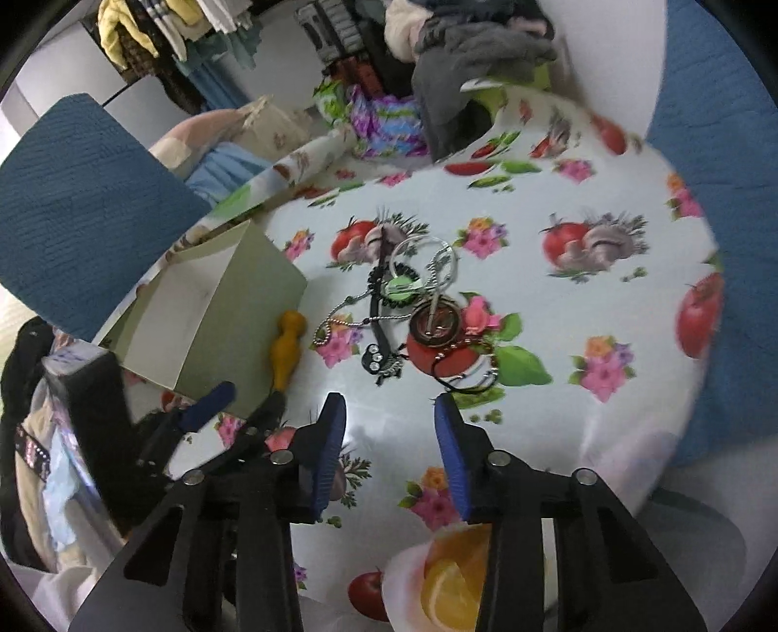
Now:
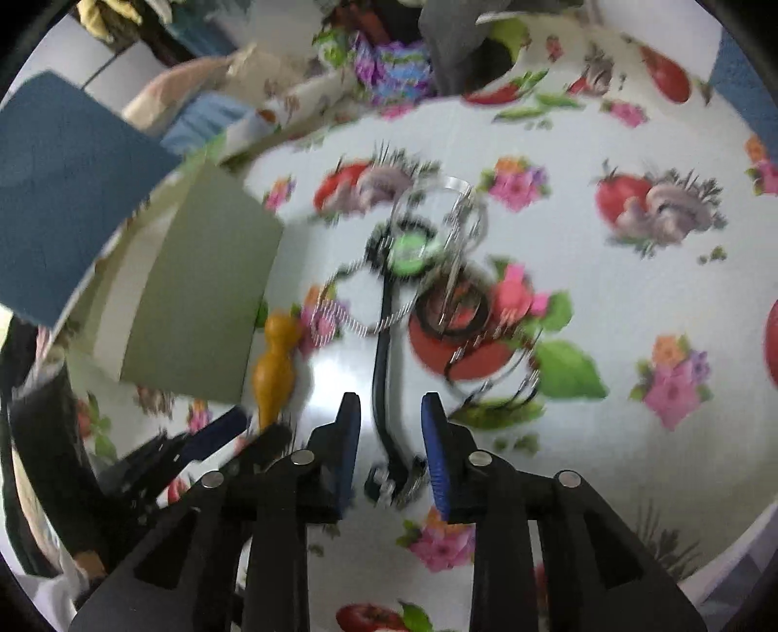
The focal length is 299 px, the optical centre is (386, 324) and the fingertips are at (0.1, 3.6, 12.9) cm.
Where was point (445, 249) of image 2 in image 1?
[427, 286]
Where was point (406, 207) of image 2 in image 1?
[402, 256]
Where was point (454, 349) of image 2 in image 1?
[437, 353]
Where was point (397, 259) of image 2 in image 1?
[394, 292]
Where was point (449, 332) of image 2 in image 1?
[433, 341]
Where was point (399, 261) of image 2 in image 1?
[394, 291]
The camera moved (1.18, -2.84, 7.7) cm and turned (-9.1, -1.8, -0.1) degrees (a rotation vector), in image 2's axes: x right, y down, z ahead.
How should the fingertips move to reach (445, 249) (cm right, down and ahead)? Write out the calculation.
Same point in image 1: (427, 286)
Lens distortion: too large to triangulate
Depth ≈ 19.4 cm
Right of the camera ≈ 4.0 cm
Down from the camera ≈ -5.0 cm
Offset = (right, down, depth) - fingertips = (4.0, -5.0, 19.4) - (0.1, 3.6, 12.9) = (3.9, -8.6, 6.5) cm
Between the fingers? no
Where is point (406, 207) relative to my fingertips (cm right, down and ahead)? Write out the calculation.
Same point in image 1: (402, 256)
Lens distortion: small
Corrected for the turn = (402, 256) rotated by (9.1, 1.8, 0.1) degrees = (413, 204)
Disparity in x = 413 - 406 = 7 px, too small to triangulate
Depth ≈ 21.8 cm
Right of the camera ≈ 1.6 cm
Down from the camera ≈ -9.0 cm
Offset = (right, down, depth) - fingertips = (1.6, -9.0, 21.8) - (0.1, 3.6, 12.9) = (1.5, -12.6, 8.9) cm
Between the fingers? no
